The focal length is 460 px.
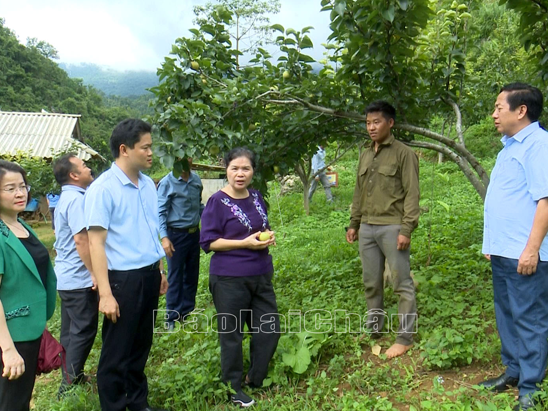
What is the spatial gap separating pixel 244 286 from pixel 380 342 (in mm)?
1303

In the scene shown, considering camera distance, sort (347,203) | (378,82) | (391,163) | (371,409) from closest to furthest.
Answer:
1. (371,409)
2. (391,163)
3. (378,82)
4. (347,203)

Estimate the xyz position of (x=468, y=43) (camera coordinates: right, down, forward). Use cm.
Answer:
(184, -153, 432)

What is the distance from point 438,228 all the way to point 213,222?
16.7 ft

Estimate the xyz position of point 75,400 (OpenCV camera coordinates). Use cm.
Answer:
(-131, 129, 308)

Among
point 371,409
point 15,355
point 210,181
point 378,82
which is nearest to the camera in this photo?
point 15,355

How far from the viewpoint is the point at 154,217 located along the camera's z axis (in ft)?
9.78

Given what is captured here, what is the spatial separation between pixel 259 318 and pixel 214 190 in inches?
549

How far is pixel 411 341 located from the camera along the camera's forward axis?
134 inches

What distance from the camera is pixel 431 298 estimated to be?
13.5ft

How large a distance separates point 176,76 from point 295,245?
15.3 feet

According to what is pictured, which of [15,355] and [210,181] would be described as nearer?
[15,355]

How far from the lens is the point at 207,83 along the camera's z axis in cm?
397

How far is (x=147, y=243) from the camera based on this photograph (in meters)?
2.78

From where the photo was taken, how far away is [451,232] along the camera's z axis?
21.5 feet

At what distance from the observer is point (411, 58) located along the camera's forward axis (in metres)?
4.20

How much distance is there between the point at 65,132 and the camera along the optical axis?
17.0 meters

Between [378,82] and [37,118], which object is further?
[37,118]

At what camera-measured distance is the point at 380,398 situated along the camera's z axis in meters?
2.79

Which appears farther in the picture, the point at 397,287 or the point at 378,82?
the point at 378,82

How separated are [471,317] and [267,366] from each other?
1.77m

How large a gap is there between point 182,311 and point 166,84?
225 cm

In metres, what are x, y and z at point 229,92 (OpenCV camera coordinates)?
(-0.35, -0.88, 3.61)
